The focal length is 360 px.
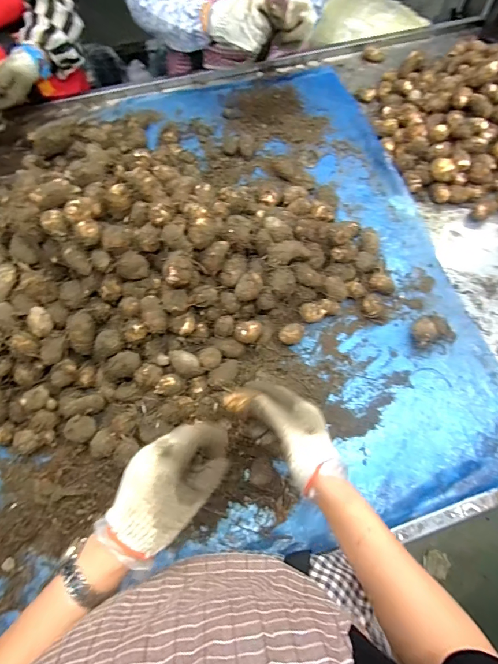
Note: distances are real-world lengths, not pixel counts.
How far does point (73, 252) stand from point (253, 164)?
456mm

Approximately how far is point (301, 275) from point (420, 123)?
1.518ft

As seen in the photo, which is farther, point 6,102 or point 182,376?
point 6,102

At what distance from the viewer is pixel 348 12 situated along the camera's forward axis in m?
1.176

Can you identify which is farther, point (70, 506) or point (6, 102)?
point (6, 102)

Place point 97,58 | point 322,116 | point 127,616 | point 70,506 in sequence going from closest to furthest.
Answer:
point 127,616 < point 70,506 < point 322,116 < point 97,58

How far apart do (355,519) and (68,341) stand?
0.462 m

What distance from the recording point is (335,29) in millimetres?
1200

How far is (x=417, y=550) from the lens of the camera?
114.8 cm

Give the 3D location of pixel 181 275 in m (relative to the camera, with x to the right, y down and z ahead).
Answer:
(-0.095, -0.080, 0.502)

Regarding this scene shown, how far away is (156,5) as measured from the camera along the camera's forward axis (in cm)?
74.4

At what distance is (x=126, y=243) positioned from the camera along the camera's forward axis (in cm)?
51.3

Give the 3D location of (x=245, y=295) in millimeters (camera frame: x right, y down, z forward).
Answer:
(-6, -57, 563)

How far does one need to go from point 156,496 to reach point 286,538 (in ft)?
0.819

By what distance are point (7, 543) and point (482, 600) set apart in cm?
132.8

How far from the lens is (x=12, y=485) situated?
1.719 ft

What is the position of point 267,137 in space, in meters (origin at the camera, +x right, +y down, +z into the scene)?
(0.042, -0.451, 0.828)

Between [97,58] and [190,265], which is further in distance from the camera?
[97,58]

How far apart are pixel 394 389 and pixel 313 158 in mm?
535

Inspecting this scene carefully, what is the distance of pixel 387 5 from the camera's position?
3.781 feet

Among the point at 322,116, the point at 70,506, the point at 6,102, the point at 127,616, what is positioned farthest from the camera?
the point at 322,116

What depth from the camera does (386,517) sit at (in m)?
0.507

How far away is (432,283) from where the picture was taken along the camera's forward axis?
673mm
